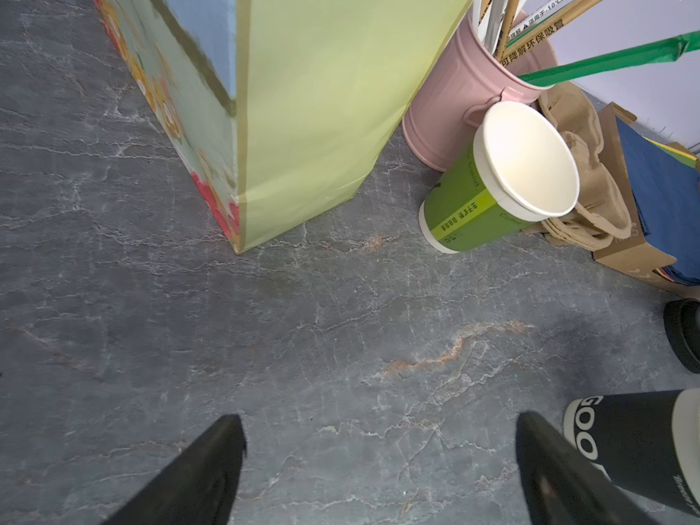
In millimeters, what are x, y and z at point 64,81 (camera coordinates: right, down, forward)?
(-201, -120, 236)

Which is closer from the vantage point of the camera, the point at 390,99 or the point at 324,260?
the point at 390,99

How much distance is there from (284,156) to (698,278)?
0.52 m

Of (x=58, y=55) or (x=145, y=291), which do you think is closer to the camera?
(x=145, y=291)

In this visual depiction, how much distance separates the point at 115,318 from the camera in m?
0.20

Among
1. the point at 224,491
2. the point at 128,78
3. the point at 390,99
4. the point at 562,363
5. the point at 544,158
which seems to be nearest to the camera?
the point at 224,491

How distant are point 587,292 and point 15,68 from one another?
1.789 ft

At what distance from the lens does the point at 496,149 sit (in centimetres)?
20.7

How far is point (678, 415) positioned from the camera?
0.20 metres

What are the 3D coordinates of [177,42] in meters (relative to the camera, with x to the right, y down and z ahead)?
(-0.063, -0.075, 0.118)

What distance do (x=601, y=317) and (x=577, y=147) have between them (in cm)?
18.5

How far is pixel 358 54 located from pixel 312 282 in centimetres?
16.1

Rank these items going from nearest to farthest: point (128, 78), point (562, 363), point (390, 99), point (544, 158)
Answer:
point (390, 99)
point (544, 158)
point (128, 78)
point (562, 363)

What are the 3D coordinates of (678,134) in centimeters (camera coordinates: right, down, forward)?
(69.1, -25.2, 59.8)

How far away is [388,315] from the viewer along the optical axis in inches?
10.26

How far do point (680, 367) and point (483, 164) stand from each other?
412 millimetres

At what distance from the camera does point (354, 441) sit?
224 mm

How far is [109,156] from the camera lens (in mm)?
230

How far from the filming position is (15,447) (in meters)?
0.17

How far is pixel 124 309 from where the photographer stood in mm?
206

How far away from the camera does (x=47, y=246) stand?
20.4 centimetres

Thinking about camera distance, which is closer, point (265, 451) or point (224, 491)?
point (224, 491)

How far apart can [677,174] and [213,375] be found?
0.64 meters
